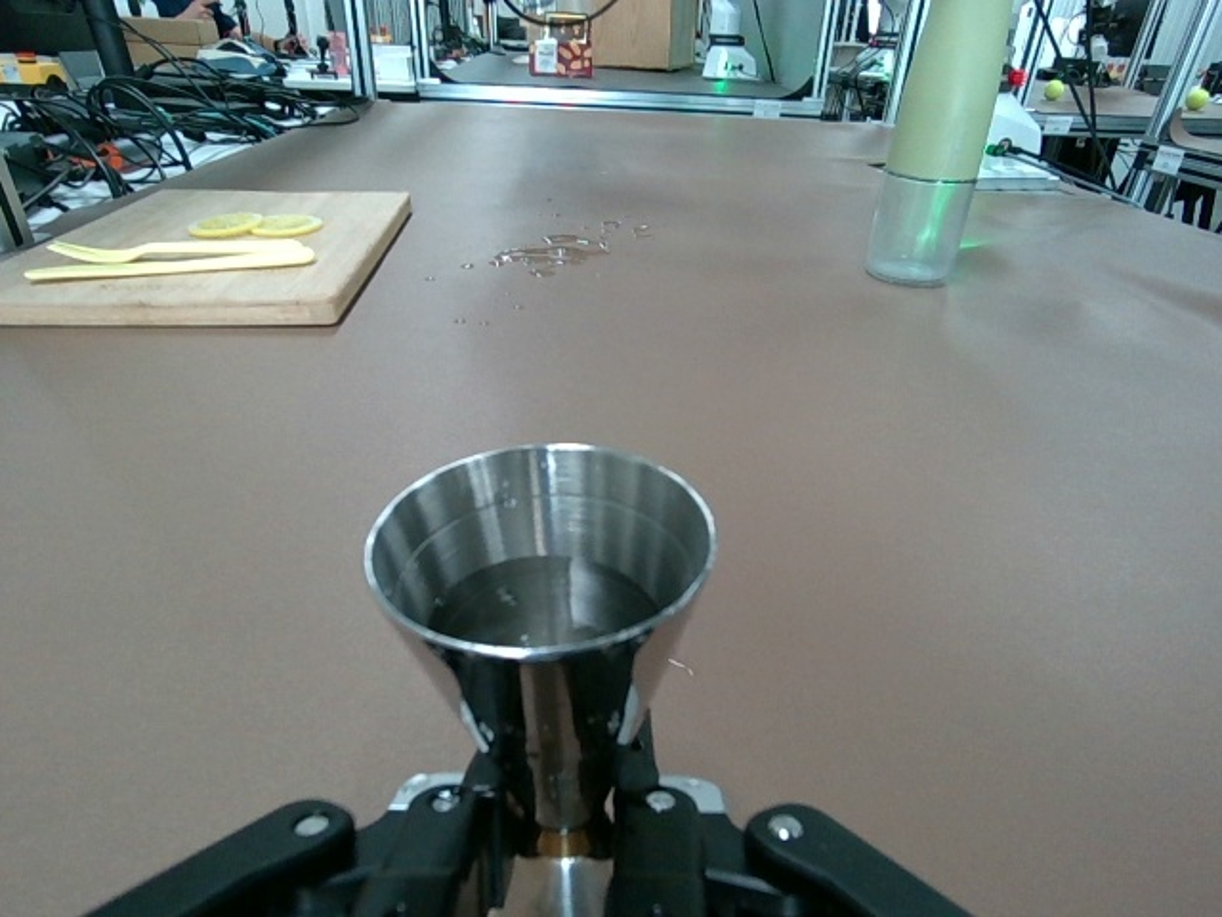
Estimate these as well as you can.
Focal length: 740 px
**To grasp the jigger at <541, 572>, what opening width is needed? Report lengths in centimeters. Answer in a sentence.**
The jigger at <541, 572> is approximately 4.4 centimeters in width.

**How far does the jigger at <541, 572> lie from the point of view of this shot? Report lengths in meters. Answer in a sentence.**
Along the camera's viewing axis, the jigger at <541, 572> is 0.129 meters out.

